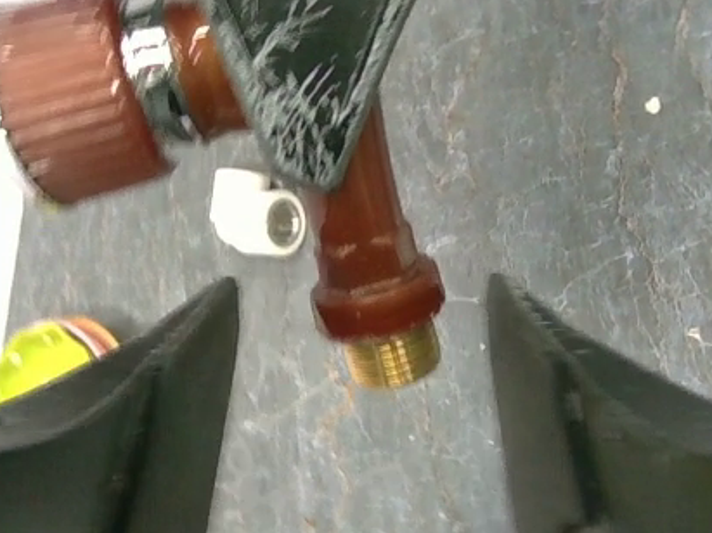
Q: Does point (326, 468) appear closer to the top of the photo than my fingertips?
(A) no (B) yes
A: (A) no
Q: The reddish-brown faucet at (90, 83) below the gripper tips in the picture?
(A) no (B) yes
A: (A) no
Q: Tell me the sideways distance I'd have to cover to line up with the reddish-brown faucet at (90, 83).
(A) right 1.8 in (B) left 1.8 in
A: (B) left 1.8 in
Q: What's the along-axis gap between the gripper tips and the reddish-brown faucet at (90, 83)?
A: 0.2 in.
